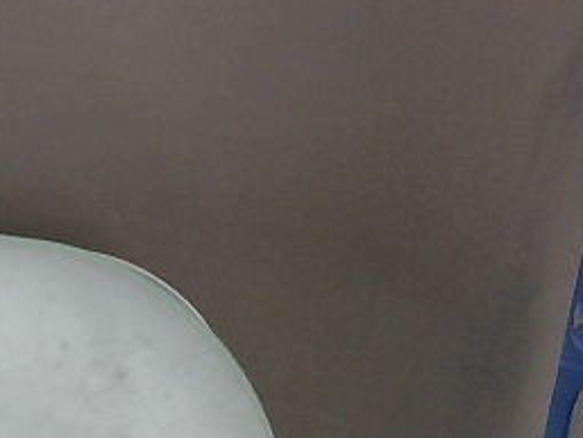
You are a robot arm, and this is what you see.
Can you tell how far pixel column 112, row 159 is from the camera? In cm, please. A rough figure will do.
37
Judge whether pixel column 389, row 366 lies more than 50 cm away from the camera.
No
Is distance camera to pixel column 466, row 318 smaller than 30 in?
Yes
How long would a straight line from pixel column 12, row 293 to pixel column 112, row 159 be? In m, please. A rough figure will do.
0.18
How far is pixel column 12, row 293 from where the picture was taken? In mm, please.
185
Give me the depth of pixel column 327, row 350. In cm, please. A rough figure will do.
37
